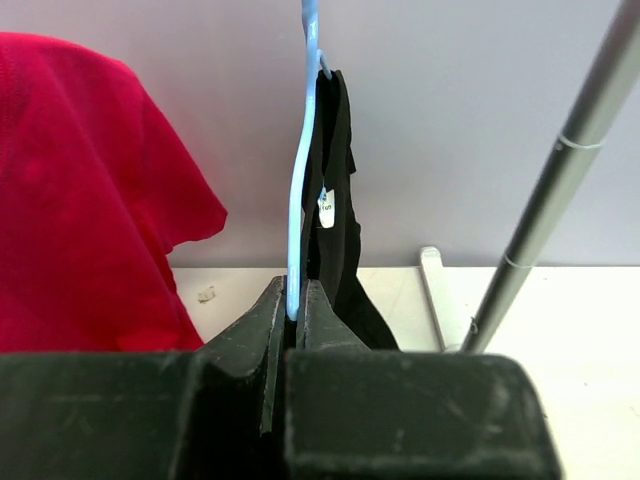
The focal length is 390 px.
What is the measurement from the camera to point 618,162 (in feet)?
1.492

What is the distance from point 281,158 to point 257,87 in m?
0.093

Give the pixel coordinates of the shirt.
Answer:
(335, 200)

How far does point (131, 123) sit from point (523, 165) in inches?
16.86

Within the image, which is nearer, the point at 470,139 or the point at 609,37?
the point at 609,37

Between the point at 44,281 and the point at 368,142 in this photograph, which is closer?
the point at 44,281

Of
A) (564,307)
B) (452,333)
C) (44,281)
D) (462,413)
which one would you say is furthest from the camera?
(564,307)

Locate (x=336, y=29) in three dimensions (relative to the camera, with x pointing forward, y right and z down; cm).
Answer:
(36.0, 2.2, -19.8)

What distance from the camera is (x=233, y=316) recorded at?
56.5 centimetres

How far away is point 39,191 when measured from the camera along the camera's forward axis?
260mm

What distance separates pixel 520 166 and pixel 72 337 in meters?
0.499

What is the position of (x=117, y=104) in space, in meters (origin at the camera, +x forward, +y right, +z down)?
(0.315, -0.158, -0.113)

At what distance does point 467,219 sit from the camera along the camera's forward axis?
1.772 feet

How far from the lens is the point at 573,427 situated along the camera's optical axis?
0.450 meters

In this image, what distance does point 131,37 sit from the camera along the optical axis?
36.6 centimetres

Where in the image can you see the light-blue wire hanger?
[297, 200]

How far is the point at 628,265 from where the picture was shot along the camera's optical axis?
0.587 m

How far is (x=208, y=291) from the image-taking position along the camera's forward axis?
1.947 feet

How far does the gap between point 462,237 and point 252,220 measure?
0.995ft
